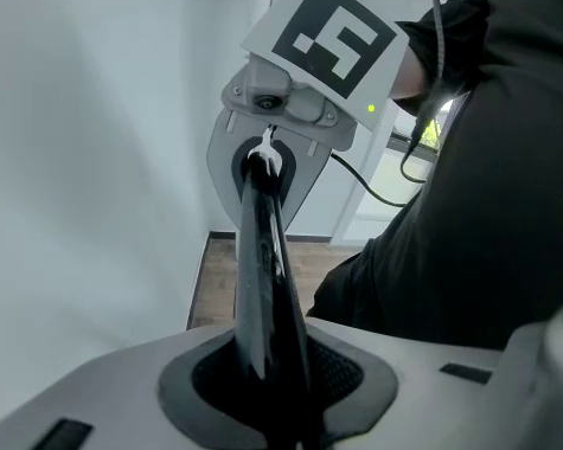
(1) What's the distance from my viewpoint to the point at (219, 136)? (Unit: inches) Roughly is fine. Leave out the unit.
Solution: 5
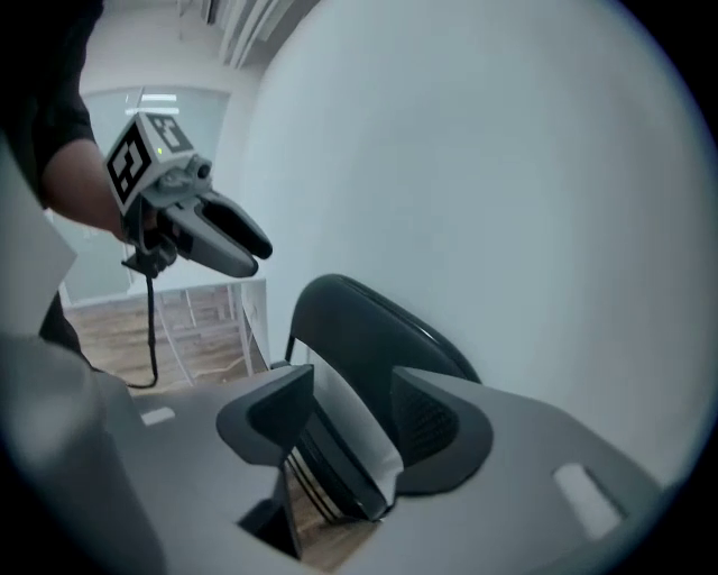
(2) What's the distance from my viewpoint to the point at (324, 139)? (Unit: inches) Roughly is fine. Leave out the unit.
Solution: 13
